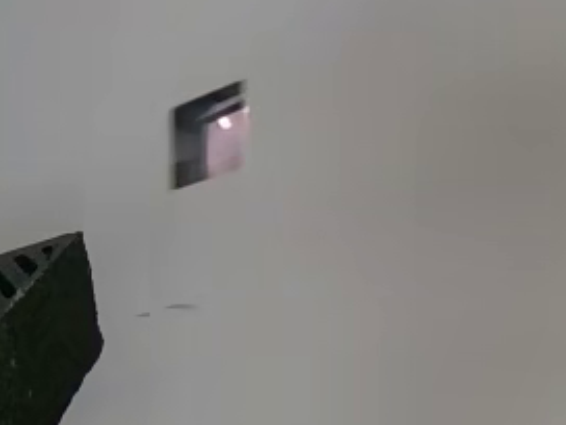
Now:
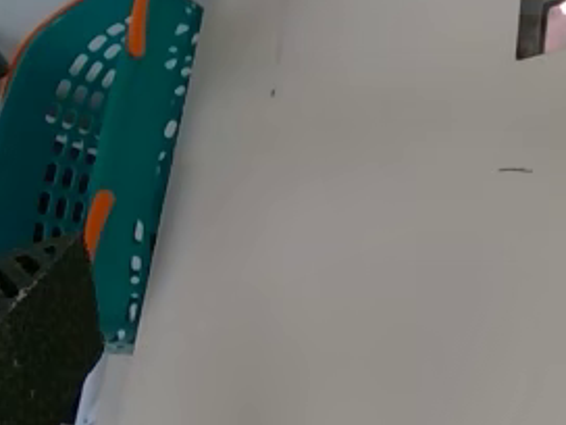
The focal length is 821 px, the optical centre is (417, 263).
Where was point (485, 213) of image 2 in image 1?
[161, 353]
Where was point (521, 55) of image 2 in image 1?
[177, 182]
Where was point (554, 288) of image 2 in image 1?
out of view
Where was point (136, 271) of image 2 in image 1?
out of view
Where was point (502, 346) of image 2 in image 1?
out of view
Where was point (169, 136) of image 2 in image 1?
out of view
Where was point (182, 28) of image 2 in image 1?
out of view
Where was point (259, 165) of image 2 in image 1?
out of view
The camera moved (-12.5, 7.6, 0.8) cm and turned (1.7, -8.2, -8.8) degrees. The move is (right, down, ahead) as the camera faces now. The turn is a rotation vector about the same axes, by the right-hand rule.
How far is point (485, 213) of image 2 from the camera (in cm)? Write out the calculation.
Same point in image 1: (161, 353)
Lens distortion: small
Without the rotation = (161, 353) rotated by (-1.7, 8.2, 8.8) degrees = (272, 344)
Parallax in x = 272 − 485 = -213 px
Pixels from centre = 272 − 417 = -145 px
Depth = (focal length × move right − pixels from centre × move ahead) ÷ parallax = (821 × (-12.5) − (-145) × 0.8) ÷ (-213) = (-10262.5 − (-116)) ÷ (-213) = -10146.5 ÷ (-213) = 47.6 cm
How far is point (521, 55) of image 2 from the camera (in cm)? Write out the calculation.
Same point in image 1: (177, 182)
Lens distortion: small
Without the rotation = (177, 182) rotated by (-1.7, 8.2, 8.8) degrees = (313, 183)
Parallax in x = 313 − 521 = -208 px
Pixels from centre = 313 − 417 = -104 px
Depth = (focal length × move right − pixels from centre × move ahead) ÷ parallax = (821 × (-12.5) − (-104) × 0.8) ÷ (-208) = (-10262.5 − (-83.2)) ÷ (-208) = -10179.3 ÷ (-208) = 48.9 cm
